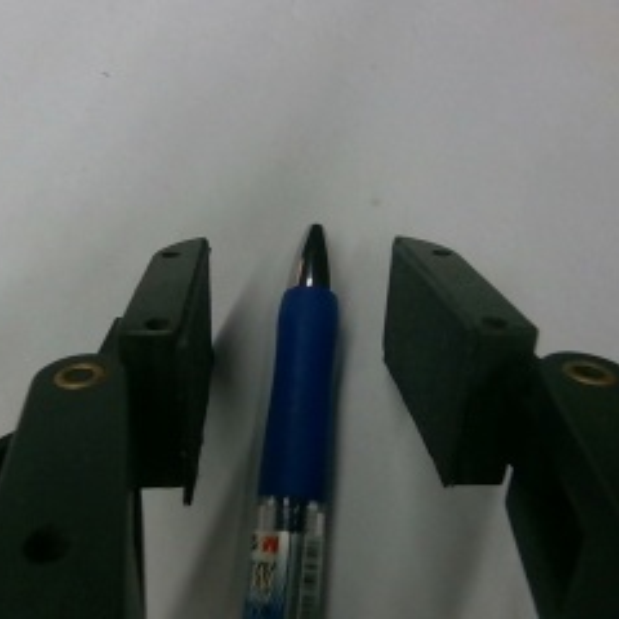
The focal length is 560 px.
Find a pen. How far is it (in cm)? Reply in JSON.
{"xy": [290, 535], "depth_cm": 8.8}
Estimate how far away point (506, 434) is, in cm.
7.5
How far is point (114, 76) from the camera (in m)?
0.138
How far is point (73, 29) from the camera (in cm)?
14.4
